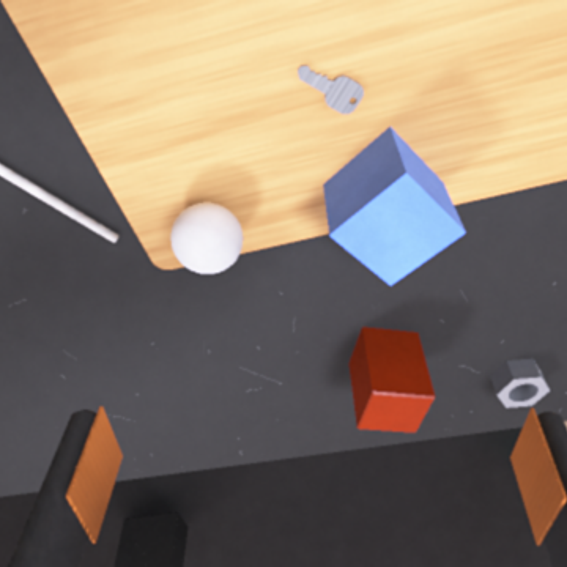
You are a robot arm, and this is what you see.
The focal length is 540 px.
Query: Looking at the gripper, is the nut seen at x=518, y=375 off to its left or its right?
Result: Right
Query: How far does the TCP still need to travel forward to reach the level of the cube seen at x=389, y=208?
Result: About 16.3cm
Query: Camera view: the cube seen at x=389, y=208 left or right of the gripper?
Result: Right
